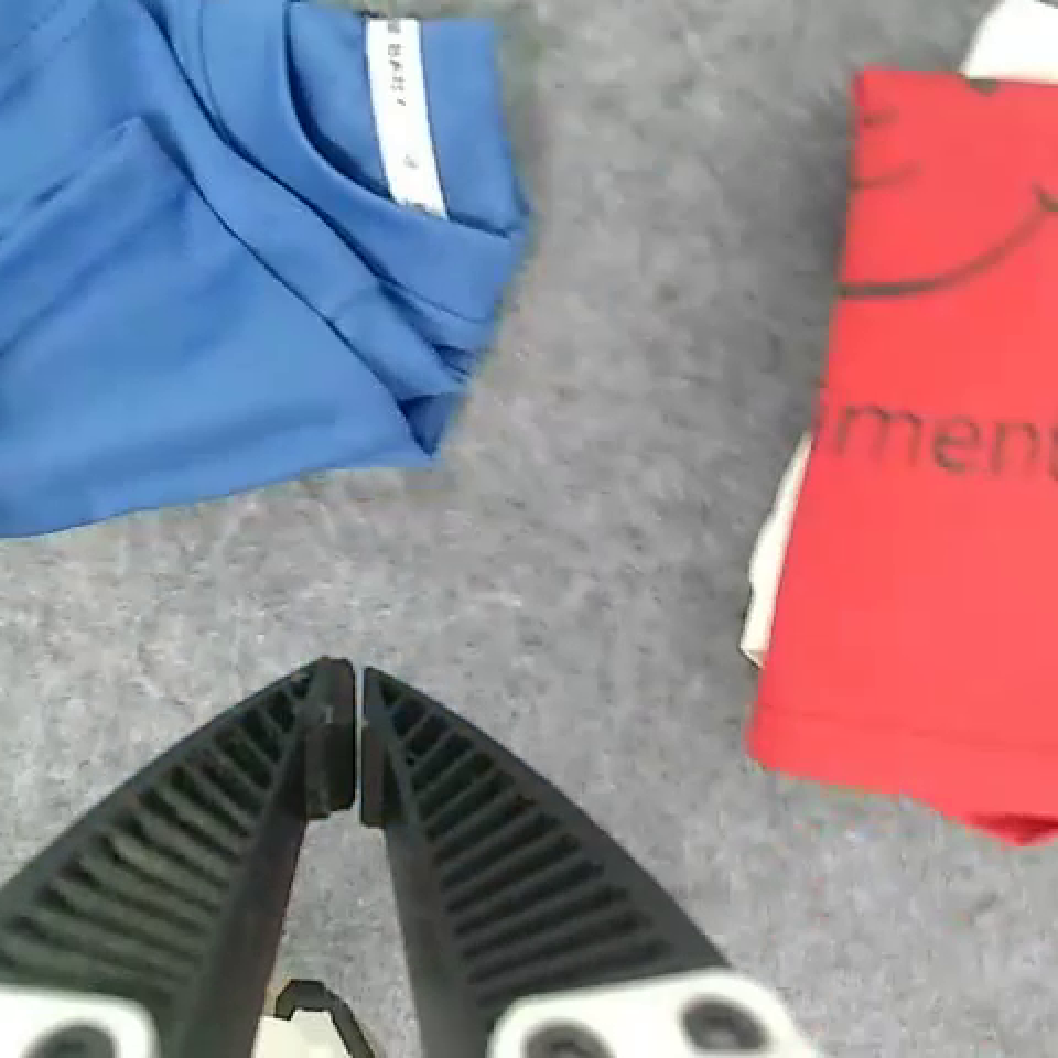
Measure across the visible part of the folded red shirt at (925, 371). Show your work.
Physical size ≈ 16.4 cm
Edges: (925, 71), (925, 803)
Size in the image = 803 − 71 = 732 px
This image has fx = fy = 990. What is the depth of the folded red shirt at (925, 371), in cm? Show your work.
Depth = focal length × physical size ÷ size in the image = 990 × 16.4 ÷ 732 = 22.2 cm
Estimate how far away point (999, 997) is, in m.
0.297
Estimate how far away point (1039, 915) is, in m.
0.292
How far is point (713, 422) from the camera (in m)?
0.254
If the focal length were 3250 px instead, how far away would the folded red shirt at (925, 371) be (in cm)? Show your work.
Depth = focal length × physical size ÷ size in the image = 3250 × 16.4 ÷ 732 = 72.8 cm
